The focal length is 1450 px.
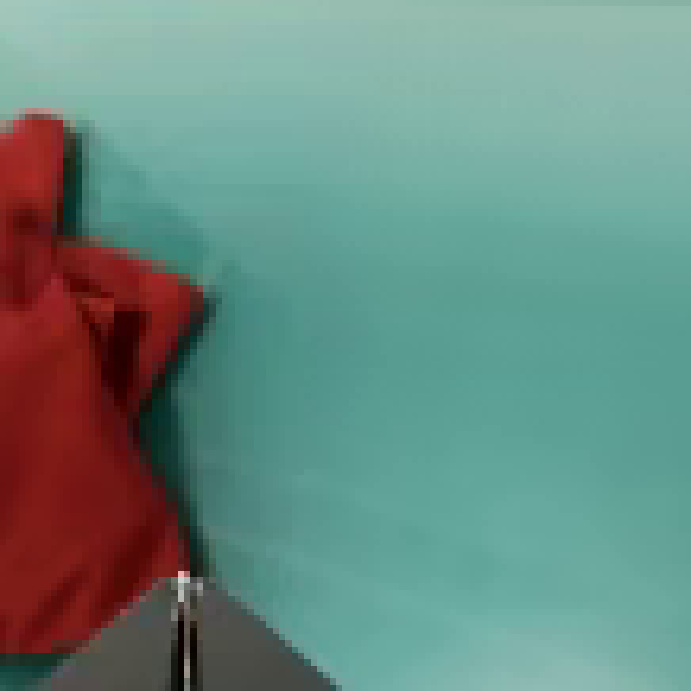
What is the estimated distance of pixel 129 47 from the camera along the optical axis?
2.420 feet

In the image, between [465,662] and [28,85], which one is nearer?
[465,662]

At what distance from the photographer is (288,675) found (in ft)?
0.457

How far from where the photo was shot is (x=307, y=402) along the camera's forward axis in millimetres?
596

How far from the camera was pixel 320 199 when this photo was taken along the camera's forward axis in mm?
642

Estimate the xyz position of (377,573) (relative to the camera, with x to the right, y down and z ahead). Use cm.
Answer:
(1.2, 8.5, 54.8)

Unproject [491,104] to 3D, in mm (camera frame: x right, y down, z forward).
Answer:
(59, -100, 627)

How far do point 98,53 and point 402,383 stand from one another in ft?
0.905

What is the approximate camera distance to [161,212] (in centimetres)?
67.8

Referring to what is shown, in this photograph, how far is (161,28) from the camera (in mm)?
733

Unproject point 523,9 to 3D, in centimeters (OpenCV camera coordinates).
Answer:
(7.3, -14.2, 64.3)

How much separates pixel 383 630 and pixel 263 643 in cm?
39.6

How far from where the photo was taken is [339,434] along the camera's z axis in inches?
22.92

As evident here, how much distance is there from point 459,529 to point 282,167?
200mm

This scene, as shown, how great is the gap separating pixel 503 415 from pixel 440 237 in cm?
8.8

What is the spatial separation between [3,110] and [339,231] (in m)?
0.231

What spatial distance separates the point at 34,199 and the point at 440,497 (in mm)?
250

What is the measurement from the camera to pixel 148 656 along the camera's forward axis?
5.56 inches

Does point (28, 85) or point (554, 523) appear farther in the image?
point (28, 85)

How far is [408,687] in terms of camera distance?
521mm
